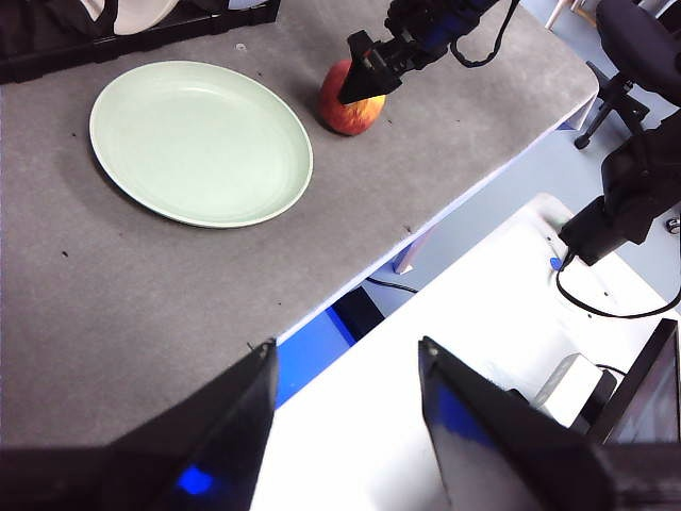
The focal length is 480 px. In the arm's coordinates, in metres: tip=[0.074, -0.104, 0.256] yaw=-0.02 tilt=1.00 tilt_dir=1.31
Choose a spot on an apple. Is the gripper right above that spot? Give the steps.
Apple: at (348, 119)
Going straight down, the gripper lands at: (217, 492)
Error right in the image ≈ 0.082 m
Error up in the image ≈ 0.374 m
Image right, in the arm's axes = (cos(yaw), sin(yaw)) = (cos(-0.02), sin(-0.02)) = (1.000, -0.020)
Image up, in the arm's axes = (-sin(yaw), cos(yaw)) = (0.020, 1.000)
Move = error right * image right + error up * image up = 0.082 * (1.000, -0.020) + 0.374 * (0.020, 1.000) = (0.089, 0.372) m
Target = tip + move = (0.074, -0.104) + (0.089, 0.372) = (0.163, 0.268) m
Distance to move = sqrt(0.089^2 + 0.372^2) = 0.382 m
Lined up (within 0.02 m)? 0.382 >= 0.02, so no
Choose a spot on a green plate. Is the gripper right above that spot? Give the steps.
Green plate: at (199, 143)
Going straight down, the gripper lands at: (217, 492)
Error right in the image ≈ -0.065 m
Error up in the image ≈ 0.302 m
Image right, in the arm's axes = (cos(yaw), sin(yaw)) = (cos(-0.02), sin(-0.02)) = (1.000, -0.020)
Image up, in the arm's axes = (-sin(yaw), cos(yaw)) = (0.020, 1.000)
Move = error right * image right + error up * image up = -0.065 * (1.000, -0.020) + 0.302 * (0.020, 1.000) = (-0.059, 0.303) m
Target = tip + move = (0.074, -0.104) + (-0.059, 0.303) = (0.015, 0.199) m
Distance to move = sqrt((-0.059)^2 + 0.303^2) = 0.309 m
Lined up (within 0.02 m)? 0.309 >= 0.02, so no
